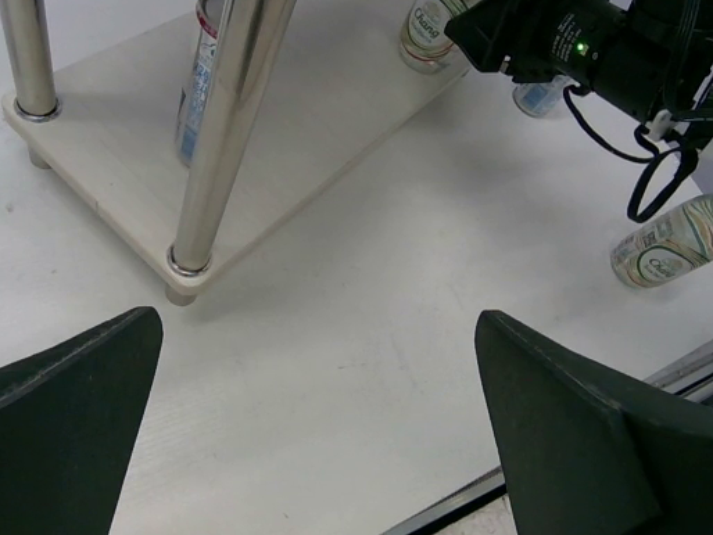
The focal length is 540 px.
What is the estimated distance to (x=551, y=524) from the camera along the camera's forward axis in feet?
0.330

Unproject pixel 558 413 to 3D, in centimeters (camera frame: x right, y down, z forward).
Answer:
(3.6, 2.6, 9.7)

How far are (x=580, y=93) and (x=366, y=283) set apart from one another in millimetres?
233

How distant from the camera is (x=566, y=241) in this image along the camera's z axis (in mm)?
612

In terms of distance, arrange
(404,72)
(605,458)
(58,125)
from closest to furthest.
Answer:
(605,458) < (58,125) < (404,72)

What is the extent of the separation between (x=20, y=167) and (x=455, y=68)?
424 mm

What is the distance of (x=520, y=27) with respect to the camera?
416mm

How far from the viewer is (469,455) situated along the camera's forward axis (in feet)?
1.496

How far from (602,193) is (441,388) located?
0.363 metres

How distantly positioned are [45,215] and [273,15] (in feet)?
1.023

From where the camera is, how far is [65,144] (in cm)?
36.9

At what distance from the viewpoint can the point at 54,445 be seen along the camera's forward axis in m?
0.093

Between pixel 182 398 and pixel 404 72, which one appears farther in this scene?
pixel 404 72

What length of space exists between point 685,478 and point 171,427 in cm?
37.1

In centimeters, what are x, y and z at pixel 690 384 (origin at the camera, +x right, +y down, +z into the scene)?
(35.9, 12.6, 59.3)

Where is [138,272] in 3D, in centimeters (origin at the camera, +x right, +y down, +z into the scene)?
(-17.1, 0.4, 41.8)

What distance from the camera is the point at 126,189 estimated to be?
0.374 metres

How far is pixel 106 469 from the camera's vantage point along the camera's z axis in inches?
4.52

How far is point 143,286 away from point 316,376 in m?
0.154

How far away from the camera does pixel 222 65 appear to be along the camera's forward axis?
0.679 feet

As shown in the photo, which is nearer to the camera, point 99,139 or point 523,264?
point 99,139

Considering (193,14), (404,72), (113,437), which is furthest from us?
(404,72)

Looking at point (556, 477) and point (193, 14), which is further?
point (193, 14)
